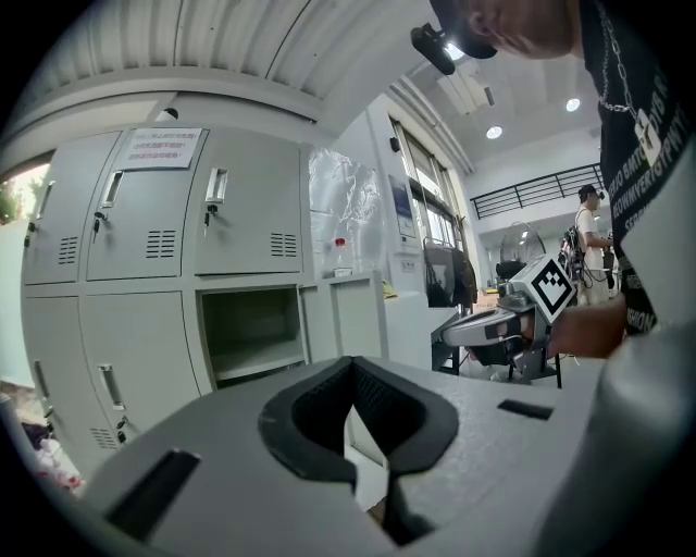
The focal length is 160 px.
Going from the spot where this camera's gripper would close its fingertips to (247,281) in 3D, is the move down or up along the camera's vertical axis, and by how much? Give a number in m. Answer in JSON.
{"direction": "up", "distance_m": 0.046}

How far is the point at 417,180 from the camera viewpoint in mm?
2576

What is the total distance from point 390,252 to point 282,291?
3.160ft

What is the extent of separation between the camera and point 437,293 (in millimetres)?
1674

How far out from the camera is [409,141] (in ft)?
9.957

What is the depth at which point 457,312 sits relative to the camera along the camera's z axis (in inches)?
48.09

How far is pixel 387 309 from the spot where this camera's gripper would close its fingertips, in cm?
44.8

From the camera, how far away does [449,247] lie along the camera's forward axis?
168.9 centimetres

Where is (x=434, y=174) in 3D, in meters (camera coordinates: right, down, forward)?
(2.231, -2.712, 3.612)

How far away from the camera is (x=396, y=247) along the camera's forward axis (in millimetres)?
1443

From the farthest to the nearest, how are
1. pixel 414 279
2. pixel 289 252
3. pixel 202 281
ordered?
pixel 414 279
pixel 289 252
pixel 202 281

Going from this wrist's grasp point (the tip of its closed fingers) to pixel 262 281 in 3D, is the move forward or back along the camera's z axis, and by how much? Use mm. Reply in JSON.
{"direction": "forward", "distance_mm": 258}

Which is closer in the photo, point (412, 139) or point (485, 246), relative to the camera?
point (412, 139)

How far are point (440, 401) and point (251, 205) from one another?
0.482 meters

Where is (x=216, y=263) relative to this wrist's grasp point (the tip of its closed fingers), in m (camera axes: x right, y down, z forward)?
(-0.300, -0.084, 0.195)

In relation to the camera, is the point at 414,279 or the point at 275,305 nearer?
the point at 275,305

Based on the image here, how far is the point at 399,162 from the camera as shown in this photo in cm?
178.0

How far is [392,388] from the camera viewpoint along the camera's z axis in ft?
0.219

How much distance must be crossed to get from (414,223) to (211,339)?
1972 millimetres

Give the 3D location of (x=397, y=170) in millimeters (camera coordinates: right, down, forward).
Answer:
(571, -1279, 1706)

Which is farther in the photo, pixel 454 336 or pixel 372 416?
pixel 454 336

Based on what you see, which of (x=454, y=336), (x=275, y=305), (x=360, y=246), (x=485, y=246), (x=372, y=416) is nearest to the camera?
(x=372, y=416)

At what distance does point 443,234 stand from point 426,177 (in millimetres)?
1318

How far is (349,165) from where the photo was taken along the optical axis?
705 millimetres

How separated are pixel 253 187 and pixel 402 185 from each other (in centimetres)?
180.6

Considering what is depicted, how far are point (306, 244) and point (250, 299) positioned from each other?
1.519 ft

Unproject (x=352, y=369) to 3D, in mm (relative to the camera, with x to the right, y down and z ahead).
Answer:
(2, 58, 96)
